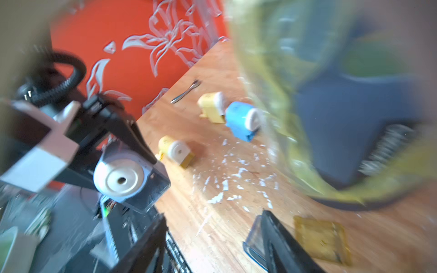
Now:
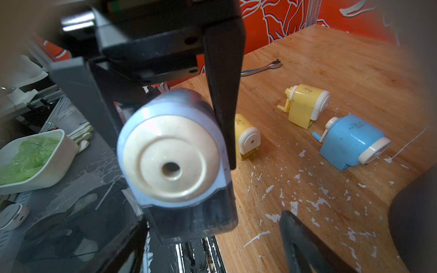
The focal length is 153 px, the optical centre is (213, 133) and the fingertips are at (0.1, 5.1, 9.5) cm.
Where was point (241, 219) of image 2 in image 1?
[191, 215]
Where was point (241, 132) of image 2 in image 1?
[168, 149]
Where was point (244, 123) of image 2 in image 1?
[168, 141]
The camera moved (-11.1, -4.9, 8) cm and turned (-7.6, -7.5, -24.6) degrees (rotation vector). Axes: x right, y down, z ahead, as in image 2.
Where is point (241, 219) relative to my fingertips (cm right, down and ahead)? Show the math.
Match in image 1: (191, 215)
Lens distortion: small
Without the rotation = (191, 215) rotated by (7.6, 7.5, 24.6) degrees = (186, 179)
Shift in x = 186 - 241 = -55 px
Pixels from centre = 186 - 213 = -27 px
Depth = (focal length * move right - pixels from centre * move ahead) / shift = (153 * (-11.1) - (-27) * 8) / (-55) = (-1698.3 - (-216)) / (-55) = -1482.3 / (-55) = 27.0 cm
Right of the camera ~ 4.8 cm
Down from the camera ~ 14.3 cm
Offset = (right, down, depth) - fingertips = (4.8, 14.3, 27.0) - (0.1, 5.1, 9.5) = (4.7, 9.2, 17.5) cm
Would the fingertips close on that exact spot? no
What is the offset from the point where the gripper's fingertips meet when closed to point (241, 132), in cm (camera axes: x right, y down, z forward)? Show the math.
Match in image 1: (168, 149)
Lens distortion: small
Without the rotation = (168, 149) rotated by (7.6, 7.5, 24.6) degrees = (190, 114)
Shift in x = 190 - 241 = -51 px
Pixels from centre = 190 - 213 = -23 px
Depth = (focal length * move right - pixels from centre * move ahead) / shift = (153 * (-11.1) - (-23) * 8) / (-51) = (-1698.3 - (-184)) / (-51) = -1514.3 / (-51) = 29.7 cm
Right of the camera ~ 5.4 cm
Down from the camera ~ 0.0 cm
Offset = (right, down, depth) - fingertips = (5.4, 0.0, 29.7) - (0.1, 5.1, 9.5) = (5.3, -5.1, 20.2) cm
Would the fingertips close on that exact spot? no
